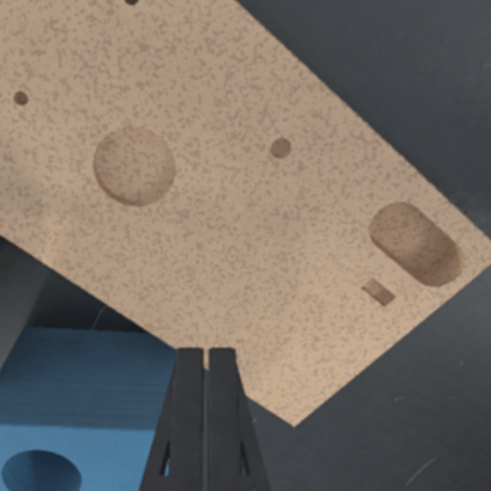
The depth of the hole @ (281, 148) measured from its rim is 4 mm.
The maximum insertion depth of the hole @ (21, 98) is 4 mm.
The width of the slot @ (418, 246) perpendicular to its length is 19 mm.
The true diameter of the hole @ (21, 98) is 4 mm.
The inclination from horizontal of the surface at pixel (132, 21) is 0 deg.
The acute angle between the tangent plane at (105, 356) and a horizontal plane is 90 deg.
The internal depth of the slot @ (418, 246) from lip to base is 15 mm.
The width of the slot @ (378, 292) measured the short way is 6 mm.
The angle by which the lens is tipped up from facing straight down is 27 deg.
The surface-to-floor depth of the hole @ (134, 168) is 5 mm.
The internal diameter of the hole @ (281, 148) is 7 mm.
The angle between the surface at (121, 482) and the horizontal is 0 deg.
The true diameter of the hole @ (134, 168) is 28 mm.
